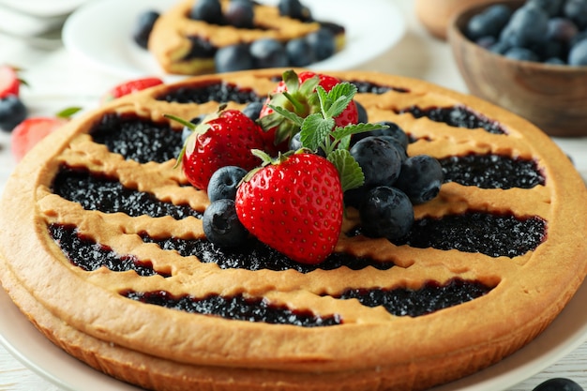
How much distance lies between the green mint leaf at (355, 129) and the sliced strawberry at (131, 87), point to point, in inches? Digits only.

6.5

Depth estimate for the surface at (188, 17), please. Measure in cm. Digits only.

65.2

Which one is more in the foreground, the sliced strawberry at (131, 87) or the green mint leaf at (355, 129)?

green mint leaf

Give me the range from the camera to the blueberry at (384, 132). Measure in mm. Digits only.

393

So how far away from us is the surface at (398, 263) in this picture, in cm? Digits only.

36.5

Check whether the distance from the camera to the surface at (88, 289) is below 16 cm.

no

